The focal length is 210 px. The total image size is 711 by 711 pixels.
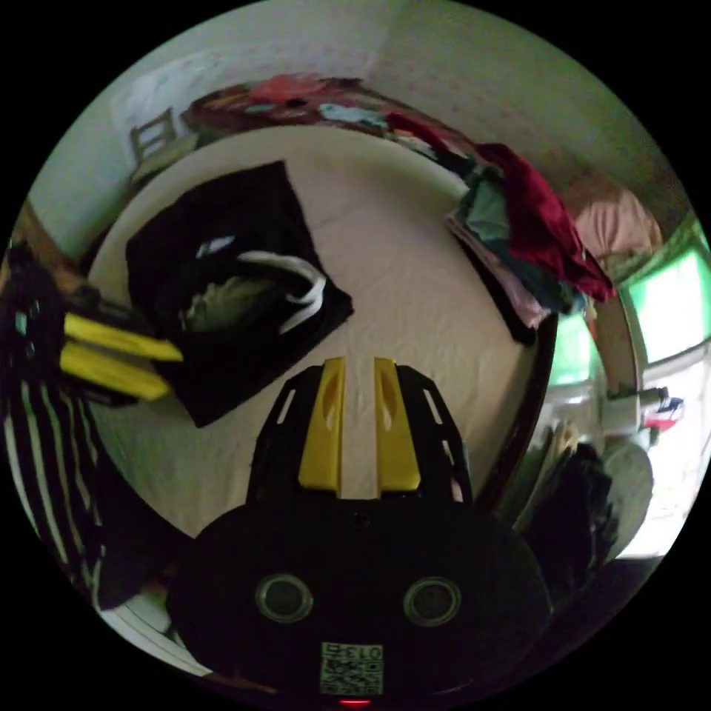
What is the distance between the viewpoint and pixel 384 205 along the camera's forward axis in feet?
1.183

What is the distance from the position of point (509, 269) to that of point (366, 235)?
30.6 cm

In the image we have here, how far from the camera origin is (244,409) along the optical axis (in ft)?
0.754

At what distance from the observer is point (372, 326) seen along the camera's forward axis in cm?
29.4

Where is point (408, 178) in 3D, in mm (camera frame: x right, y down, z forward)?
(133, -485, 412)

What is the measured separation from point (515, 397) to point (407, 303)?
0.285 meters

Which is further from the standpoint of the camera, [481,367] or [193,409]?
[481,367]

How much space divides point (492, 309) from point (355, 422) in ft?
1.169

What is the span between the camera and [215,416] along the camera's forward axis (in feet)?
0.691

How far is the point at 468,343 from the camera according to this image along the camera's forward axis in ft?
1.090

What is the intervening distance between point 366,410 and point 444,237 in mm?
395

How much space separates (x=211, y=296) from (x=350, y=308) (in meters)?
0.192

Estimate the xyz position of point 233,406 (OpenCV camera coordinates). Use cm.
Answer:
(-15.0, 5.4, 22.0)

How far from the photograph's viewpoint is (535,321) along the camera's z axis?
0.333m

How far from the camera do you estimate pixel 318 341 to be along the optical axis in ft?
0.866

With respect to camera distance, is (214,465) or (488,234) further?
(488,234)

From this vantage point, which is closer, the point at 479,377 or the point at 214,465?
the point at 214,465

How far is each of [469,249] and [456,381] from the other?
0.306m

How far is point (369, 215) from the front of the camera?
1.127 feet

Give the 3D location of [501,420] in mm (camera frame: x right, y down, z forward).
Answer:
(262, 106, 319)

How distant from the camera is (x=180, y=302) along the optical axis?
0.210 meters
